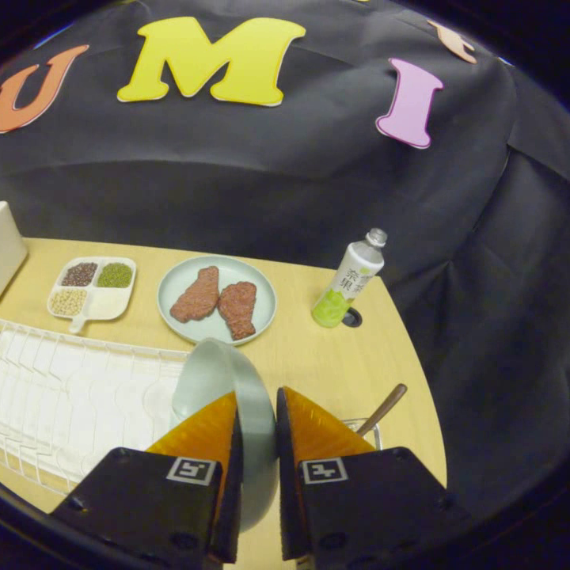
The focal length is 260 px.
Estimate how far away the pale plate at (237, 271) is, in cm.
46.8
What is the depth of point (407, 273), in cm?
78.0
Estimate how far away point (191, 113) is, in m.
0.39
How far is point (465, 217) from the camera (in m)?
0.59
